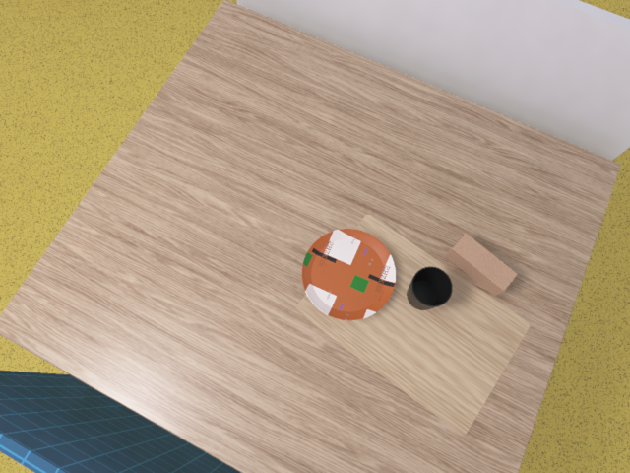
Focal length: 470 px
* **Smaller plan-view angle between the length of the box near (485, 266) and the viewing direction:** 48°
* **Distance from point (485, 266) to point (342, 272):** 26.9 centimetres
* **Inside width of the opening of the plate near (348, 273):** 17.9 centimetres
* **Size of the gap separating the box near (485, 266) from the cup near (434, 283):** 5.8 centimetres
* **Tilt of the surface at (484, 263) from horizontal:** 0°
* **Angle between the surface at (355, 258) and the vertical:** 90°
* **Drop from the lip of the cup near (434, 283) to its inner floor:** 7.6 centimetres
